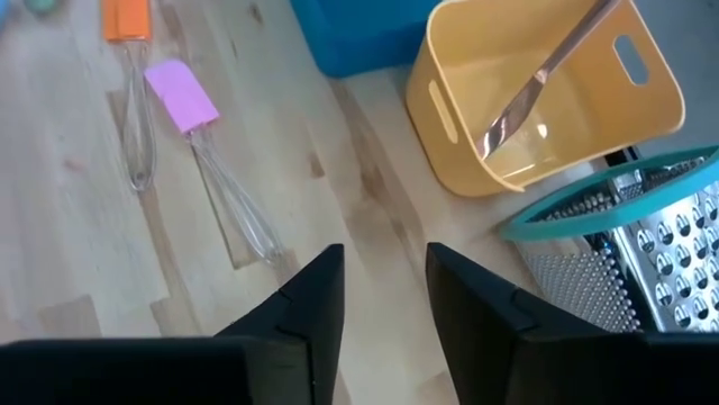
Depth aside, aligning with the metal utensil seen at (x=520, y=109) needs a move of 125mm right and 19mm up.
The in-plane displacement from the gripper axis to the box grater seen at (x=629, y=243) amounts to 147mm right and 42mm down.
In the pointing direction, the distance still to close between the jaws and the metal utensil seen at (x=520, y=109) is 217mm.
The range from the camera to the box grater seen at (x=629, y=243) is 210mm.
